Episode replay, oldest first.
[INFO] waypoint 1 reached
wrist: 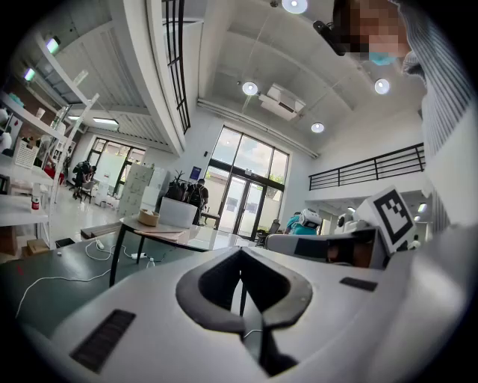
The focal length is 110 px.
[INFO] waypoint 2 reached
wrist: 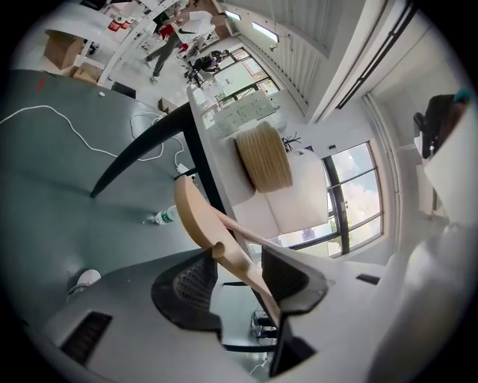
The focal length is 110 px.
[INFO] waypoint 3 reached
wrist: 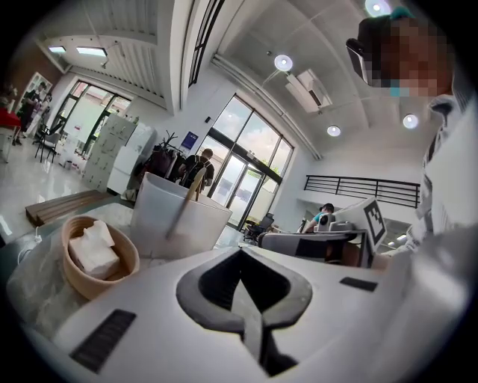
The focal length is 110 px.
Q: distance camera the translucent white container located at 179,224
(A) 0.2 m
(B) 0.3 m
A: B
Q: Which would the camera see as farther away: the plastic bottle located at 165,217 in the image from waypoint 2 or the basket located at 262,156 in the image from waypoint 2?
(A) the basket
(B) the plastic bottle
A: B
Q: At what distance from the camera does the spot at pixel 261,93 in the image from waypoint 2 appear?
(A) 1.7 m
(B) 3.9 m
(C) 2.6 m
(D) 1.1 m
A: C
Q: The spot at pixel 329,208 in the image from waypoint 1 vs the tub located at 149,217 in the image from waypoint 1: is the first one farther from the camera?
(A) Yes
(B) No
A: A
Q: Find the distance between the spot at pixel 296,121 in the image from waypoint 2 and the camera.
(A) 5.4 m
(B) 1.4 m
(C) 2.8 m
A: C
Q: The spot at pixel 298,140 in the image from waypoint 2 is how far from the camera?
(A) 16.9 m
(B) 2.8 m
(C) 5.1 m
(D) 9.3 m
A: B
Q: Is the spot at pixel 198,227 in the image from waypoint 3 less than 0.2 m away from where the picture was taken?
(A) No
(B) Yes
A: A
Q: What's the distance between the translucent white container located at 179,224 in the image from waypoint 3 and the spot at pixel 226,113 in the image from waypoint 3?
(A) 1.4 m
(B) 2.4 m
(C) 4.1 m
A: C
